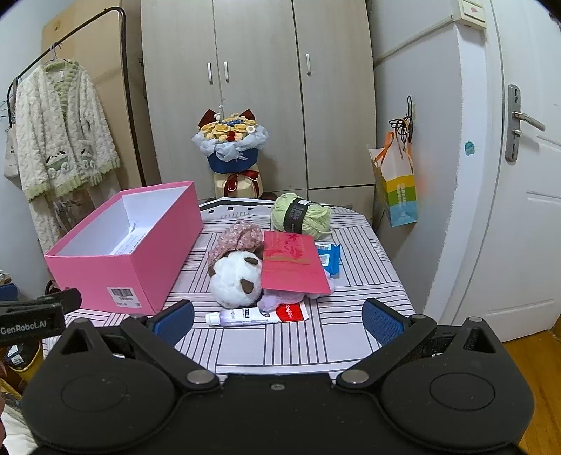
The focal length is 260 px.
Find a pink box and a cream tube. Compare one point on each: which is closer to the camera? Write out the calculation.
Pink box: pixel (123, 258), depth ≈ 29.3 cm
Cream tube: pixel (295, 312), depth ≈ 34.3 cm
Compare the depths: 29.3 < 34.3
Answer: pink box
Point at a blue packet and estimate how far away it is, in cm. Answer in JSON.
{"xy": [330, 251], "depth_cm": 43.8}
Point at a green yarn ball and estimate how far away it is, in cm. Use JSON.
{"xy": [318, 215], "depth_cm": 47.8}
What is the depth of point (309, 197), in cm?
126.8
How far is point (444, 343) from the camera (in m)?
0.075
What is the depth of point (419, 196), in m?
0.793
